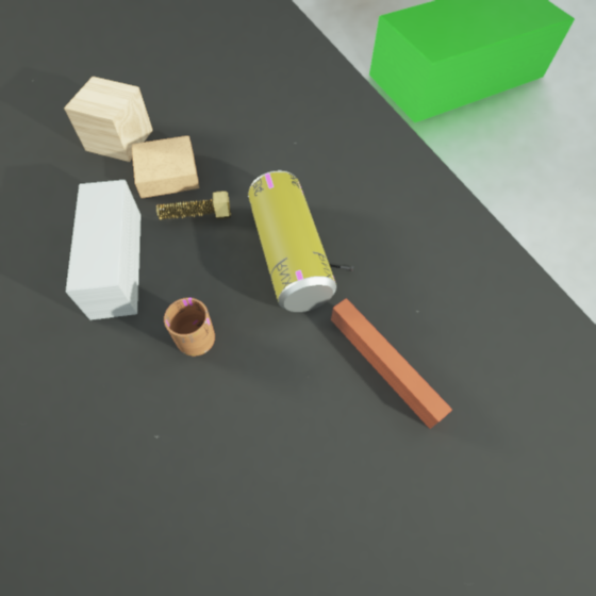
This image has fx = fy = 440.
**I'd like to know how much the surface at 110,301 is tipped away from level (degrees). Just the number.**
90

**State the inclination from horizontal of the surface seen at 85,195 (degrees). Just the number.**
0

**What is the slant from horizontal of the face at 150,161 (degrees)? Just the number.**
0

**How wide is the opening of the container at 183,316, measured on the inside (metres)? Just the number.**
0.032

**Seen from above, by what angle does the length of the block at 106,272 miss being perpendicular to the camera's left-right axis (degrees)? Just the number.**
11

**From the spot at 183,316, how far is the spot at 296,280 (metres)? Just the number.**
0.105

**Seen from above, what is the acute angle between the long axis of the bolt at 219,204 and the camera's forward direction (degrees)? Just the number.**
79

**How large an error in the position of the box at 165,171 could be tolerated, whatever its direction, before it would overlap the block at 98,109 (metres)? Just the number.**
0.007

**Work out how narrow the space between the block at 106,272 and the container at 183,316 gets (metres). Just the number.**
0.043

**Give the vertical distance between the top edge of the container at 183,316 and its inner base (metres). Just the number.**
0.038

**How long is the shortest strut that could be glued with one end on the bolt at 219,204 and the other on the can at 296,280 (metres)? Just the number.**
0.021

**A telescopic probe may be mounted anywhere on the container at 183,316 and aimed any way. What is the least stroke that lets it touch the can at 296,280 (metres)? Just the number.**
0.060

